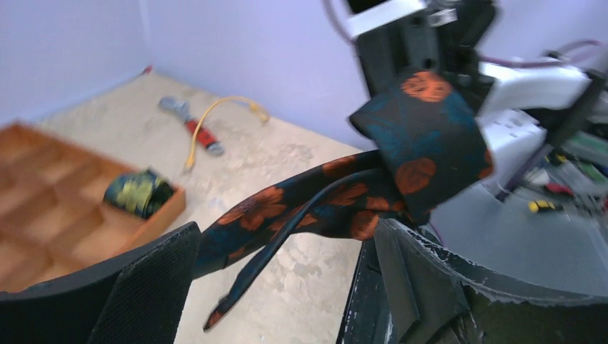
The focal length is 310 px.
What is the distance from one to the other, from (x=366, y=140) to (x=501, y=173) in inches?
13.57

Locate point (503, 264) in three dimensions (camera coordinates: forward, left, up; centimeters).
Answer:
(60.6, -38.7, -17.8)

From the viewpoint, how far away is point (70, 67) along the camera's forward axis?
2.261 ft

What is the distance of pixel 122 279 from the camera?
0.278 feet

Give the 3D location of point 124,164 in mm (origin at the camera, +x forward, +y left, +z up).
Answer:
(531, 320, 18)

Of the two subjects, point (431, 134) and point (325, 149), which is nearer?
point (431, 134)

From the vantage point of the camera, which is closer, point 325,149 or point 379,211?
point 379,211

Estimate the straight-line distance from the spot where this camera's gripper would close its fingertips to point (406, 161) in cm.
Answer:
7.3

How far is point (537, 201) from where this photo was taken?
0.772m

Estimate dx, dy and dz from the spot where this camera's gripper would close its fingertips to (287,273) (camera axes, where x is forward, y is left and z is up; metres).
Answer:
(0.348, 0.027, -0.133)

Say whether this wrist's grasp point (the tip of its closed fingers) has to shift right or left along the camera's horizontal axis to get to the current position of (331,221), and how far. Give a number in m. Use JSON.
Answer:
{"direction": "right", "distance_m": 0.022}

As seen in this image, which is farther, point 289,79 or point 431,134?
point 289,79

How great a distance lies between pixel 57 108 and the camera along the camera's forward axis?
26.31 inches

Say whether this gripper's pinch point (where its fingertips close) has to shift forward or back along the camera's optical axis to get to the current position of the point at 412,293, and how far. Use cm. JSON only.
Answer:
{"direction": "back", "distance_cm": 3.8}

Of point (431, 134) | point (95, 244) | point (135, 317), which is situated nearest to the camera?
point (135, 317)

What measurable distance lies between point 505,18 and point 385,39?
53.2cm

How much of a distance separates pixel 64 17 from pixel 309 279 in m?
0.732

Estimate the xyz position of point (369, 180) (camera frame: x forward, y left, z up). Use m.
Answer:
(0.186, -0.037, -0.003)

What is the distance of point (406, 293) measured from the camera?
0.117m

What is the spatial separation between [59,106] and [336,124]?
645 millimetres

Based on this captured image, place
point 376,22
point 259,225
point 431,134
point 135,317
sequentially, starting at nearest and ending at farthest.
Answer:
point 135,317 → point 431,134 → point 259,225 → point 376,22

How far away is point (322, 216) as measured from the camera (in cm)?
19.4

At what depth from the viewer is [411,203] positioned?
0.182m

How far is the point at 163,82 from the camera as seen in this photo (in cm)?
85.2

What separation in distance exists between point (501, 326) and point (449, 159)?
0.401 feet

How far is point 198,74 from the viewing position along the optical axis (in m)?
0.868

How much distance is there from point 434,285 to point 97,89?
92.3cm
